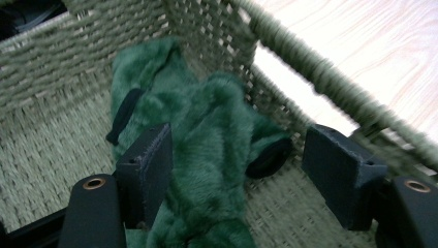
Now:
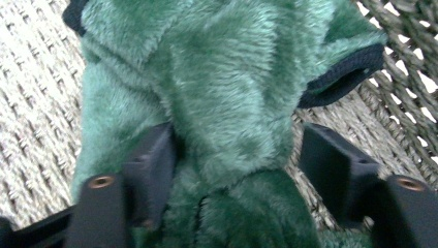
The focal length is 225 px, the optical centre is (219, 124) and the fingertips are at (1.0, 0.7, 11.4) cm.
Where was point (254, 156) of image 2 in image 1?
[217, 208]
